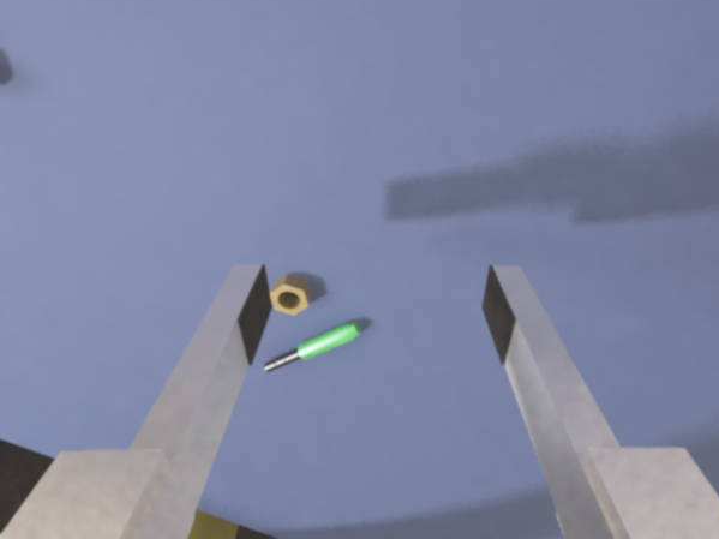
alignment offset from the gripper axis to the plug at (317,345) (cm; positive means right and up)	[-3.7, -8.2]
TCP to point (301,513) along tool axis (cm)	6.6
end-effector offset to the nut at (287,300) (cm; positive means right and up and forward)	[-5.2, -5.2, +5.6]
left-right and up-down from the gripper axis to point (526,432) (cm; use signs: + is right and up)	[+11.2, -18.5]
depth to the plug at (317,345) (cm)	23.3
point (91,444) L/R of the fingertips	left
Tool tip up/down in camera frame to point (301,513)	down
